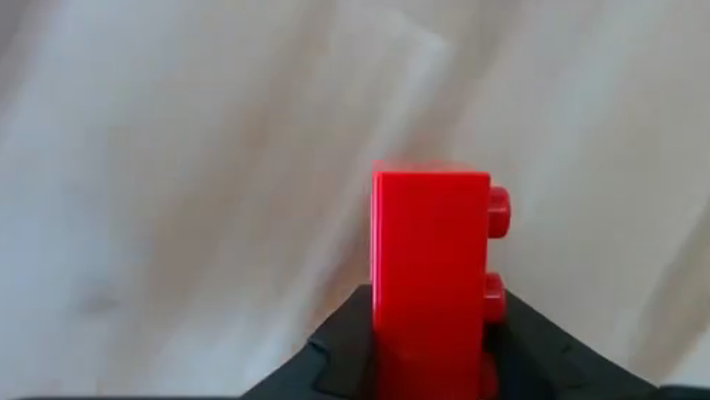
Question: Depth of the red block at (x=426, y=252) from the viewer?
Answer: 7.8 cm

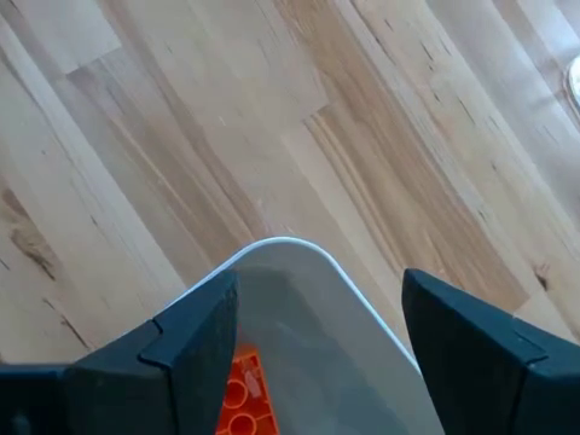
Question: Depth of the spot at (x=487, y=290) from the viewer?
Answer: 24.3 cm

